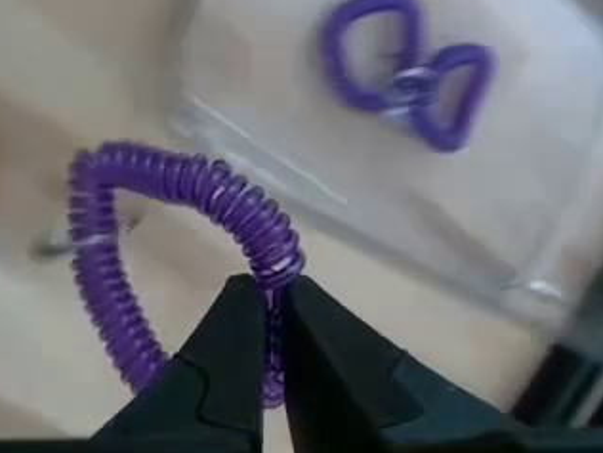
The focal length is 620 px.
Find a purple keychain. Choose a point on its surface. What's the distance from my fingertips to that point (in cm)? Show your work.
Where the fingertips would meet: at (282, 310), depth ≈ 10.9 cm
Purple keychain: at (418, 73), depth ≈ 27.3 cm
Forward = object depth - fingertip depth = 27.3 - 10.9 = 16.4 cm
Right of the fingertips ≈ 7.6 cm
Down from the fingertips ≈ -7.6 cm
Distance = sqrt(forward^2 + right^2 + down^2) = sqrt(16.4^2 + 7.6^2 + (-7.6)^2) = 19.6 cm
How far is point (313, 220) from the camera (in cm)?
28.2
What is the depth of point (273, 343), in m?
0.10
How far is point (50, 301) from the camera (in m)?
0.25
